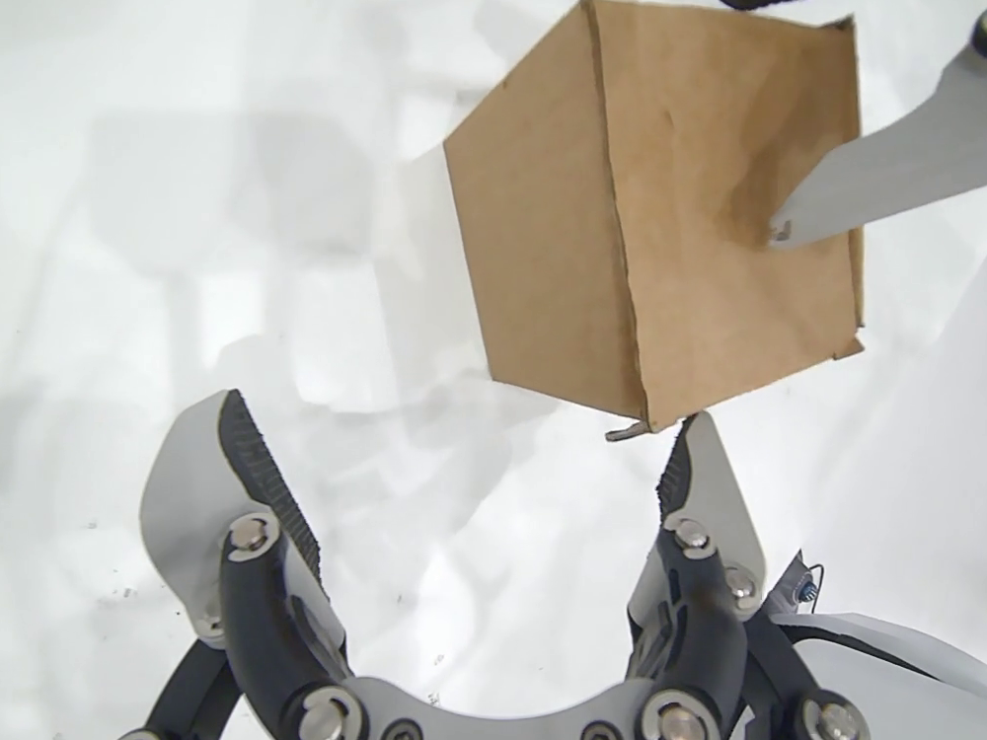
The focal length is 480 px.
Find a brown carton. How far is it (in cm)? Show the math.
Position in the image: (620, 180)
Endpoints: (648, 5), (659, 428)
Apparent span = √((659 - 648)² + (428 - 5)²) = 423 px
True span ≈ 8.3 cm
Depth = focal length × true span / apparent span = 480 × 8.3 / 423 = 9.4 cm
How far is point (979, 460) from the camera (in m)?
2.062
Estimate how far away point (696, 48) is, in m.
0.092
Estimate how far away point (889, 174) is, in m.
0.090
